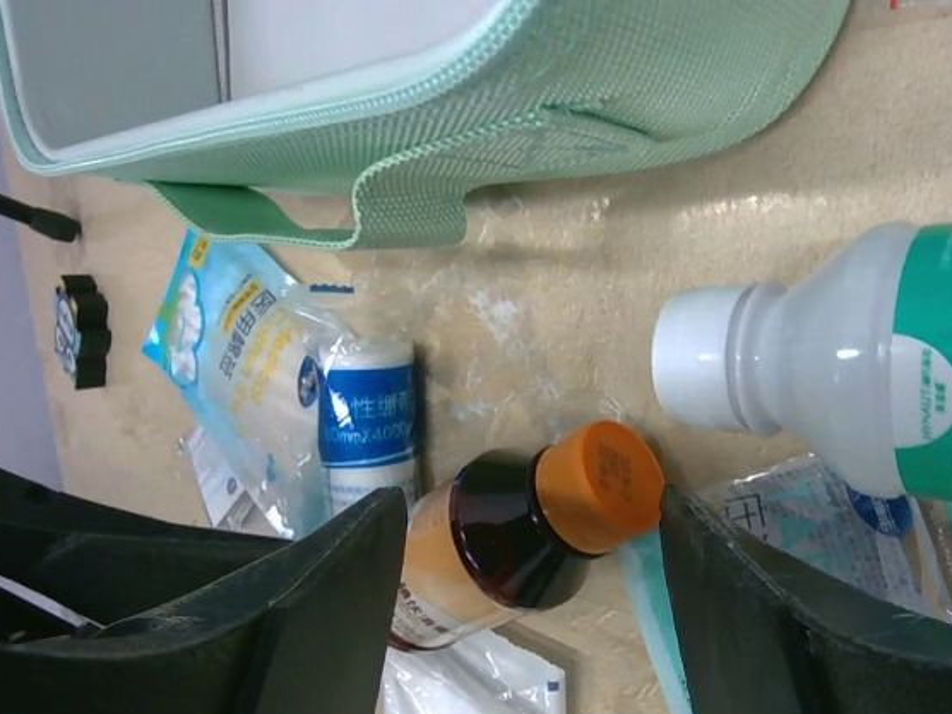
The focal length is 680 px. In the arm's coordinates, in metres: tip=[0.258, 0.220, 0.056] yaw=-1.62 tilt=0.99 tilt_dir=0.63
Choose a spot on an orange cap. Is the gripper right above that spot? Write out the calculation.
Orange cap: pixel (600, 478)
Going straight down, the gripper lands at: (541, 498)
Offset right in the picture ≈ 0.011 m
Offset up in the picture ≈ 0.006 m
Picture right, in the arm's axes = (cos(yaw), sin(yaw)) = (cos(-1.62), sin(-1.62)) = (-0.049, -0.999)
Picture up, in the arm's axes = (-sin(yaw), cos(yaw)) = (0.999, -0.049)
Move = offset right × picture right + offset up × picture up = 0.011 × (-0.049, -0.999) + 0.006 × (0.999, -0.049) = (0.005, -0.011) m
Target = tip + move = (0.258, 0.220) + (0.005, -0.011) = (0.263, 0.209) m
Distance to move = √(0.005² + (-0.011)²) = 0.012 m
Lined up (within 0.02 m)? 0.012 < 0.02, so yes
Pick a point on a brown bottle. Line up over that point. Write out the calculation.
Brown bottle: pixel (505, 538)
Going straight down, the gripper lands at: (541, 498)
Offset right in the picture ≈ -0.006 m
Offset up in the picture ≈ -0.010 m
Picture right, in the arm's axes = (cos(yaw), sin(yaw)) = (cos(-1.62), sin(-1.62)) = (-0.049, -0.999)
Picture up, in the arm's axes = (-sin(yaw), cos(yaw)) = (0.999, -0.049)
Move = offset right × picture right + offset up × picture up = -0.006 × (-0.049, -0.999) + (-0.010) × (0.999, -0.049) = (-0.010, 0.006) m
Target = tip + move = (0.258, 0.220) + (-0.010, 0.006) = (0.248, 0.226) m
Distance to move = √((-0.010)² + 0.006²) = 0.012 m
Lined up before moving (within 0.02 m)? 0.012 < 0.02, so yes
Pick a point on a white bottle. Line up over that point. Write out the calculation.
White bottle: pixel (916, 360)
Going straight down, the gripper lands at: (541, 498)
Offset right in the picture ≈ 0.075 m
Offset up in the picture ≈ 0.036 m
Picture right, in the arm's axes = (cos(yaw), sin(yaw)) = (cos(-1.62), sin(-1.62)) = (-0.049, -0.999)
Picture up, in the arm's axes = (-sin(yaw), cos(yaw)) = (0.999, -0.049)
Move = offset right × picture right + offset up × picture up = 0.075 × (-0.049, -0.999) + 0.036 × (0.999, -0.049) = (0.032, -0.077) m
Target = tip + move = (0.258, 0.220) + (0.032, -0.077) = (0.290, 0.143) m
Distance to move = √(0.032² + (-0.077)²) = 0.083 m
Lined up before moving (within 0.02 m)? 0.083 ≥ 0.02, so no
